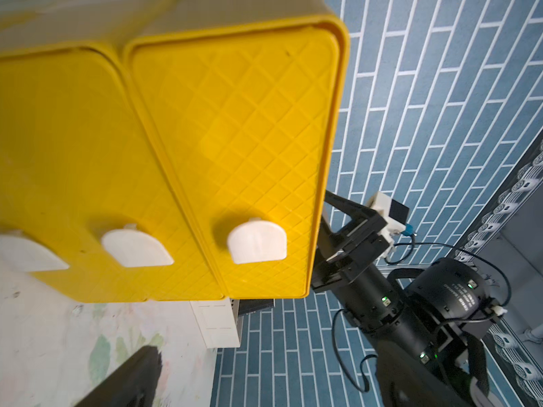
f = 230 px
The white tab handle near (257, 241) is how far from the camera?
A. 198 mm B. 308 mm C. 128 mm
C. 128 mm
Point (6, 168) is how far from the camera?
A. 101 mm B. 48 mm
A. 101 mm
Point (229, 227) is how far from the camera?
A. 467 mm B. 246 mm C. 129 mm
C. 129 mm
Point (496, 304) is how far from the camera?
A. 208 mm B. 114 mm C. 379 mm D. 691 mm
A. 208 mm
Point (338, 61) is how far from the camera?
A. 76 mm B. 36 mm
A. 76 mm
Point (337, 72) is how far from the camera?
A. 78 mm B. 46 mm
A. 78 mm
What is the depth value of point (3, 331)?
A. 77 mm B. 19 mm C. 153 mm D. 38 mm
C. 153 mm
